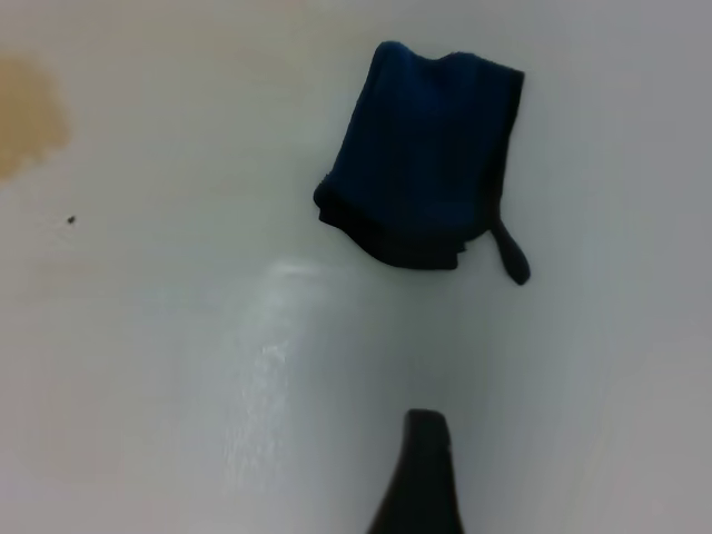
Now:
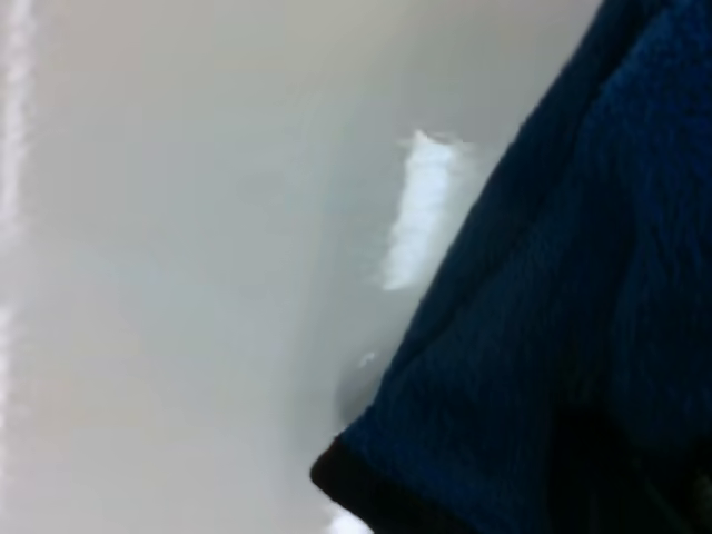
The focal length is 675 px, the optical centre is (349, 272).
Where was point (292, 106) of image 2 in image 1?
[238, 105]
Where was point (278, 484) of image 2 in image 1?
[237, 237]
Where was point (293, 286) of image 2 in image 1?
[240, 163]
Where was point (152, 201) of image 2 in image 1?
[191, 137]
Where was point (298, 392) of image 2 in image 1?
[243, 201]
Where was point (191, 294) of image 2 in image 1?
[204, 168]
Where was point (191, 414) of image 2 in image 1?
[204, 213]
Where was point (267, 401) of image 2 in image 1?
[232, 205]
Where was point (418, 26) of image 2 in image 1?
[276, 82]
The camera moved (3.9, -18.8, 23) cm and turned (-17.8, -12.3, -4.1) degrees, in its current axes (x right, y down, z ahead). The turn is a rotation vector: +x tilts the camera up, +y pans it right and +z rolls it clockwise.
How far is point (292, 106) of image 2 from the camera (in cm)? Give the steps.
Same point in image 1: (238, 105)
Lens distortion: small
Without the rotation = (238, 105) rotated by (17.8, 12.3, 4.1) degrees = (402, -145)
Parallax in y = -145 - 106 = -251 px
Pixels from centre = -145 - 272 = -417 px
Depth = (focal length · move down - pixels from centre · move ahead) / parallax = (675 · (-18.8) - (-417) · 23) / (-251) = (-12690 - (-9591)) / (-251) = -3099 / (-251) = 12.3 cm
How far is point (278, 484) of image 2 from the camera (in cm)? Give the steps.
Same point in image 1: (237, 237)
Lens distortion: small
Without the rotation = (237, 237) rotated by (17.8, 12.3, 4.1) degrees = (392, 14)
Parallax in y = 14 - 484 = -470 px
Pixels from centre = 14 - 272 = -258 px
Depth = (focal length · move down - pixels from centre · move ahead) / parallax = (675 · (-18.8) - (-258) · 23) / (-470) = (-12690 - (-5934)) / (-470) = -6756 / (-470) = 14.4 cm
